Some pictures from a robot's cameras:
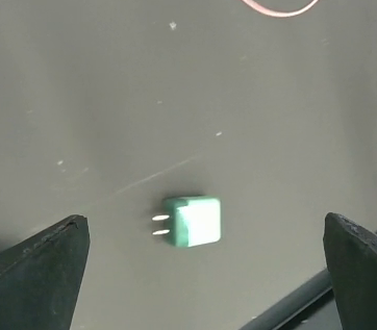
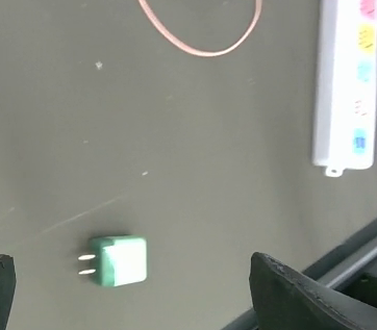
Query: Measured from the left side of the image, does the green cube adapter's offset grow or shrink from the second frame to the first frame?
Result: Grow.
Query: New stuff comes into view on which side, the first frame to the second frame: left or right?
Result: Right.
